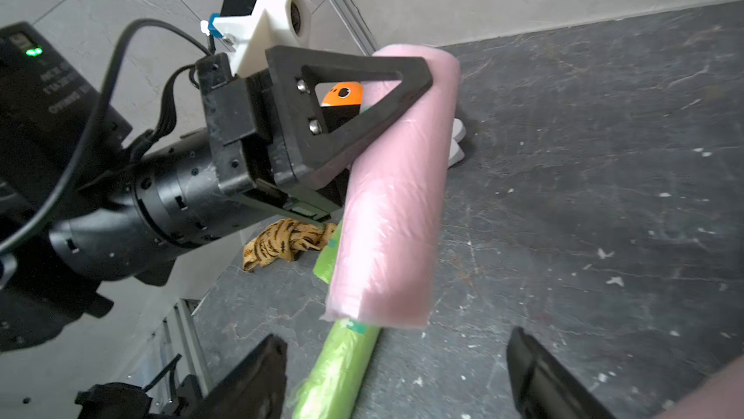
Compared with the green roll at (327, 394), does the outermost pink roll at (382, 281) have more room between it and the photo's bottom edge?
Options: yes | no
yes
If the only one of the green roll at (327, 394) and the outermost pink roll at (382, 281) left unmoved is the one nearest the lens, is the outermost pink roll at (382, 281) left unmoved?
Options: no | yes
yes
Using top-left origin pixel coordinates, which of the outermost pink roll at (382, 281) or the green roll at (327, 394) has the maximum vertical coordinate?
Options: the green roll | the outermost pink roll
the green roll
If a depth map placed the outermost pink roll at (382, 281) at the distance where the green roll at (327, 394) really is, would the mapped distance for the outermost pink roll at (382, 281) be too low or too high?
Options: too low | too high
too high
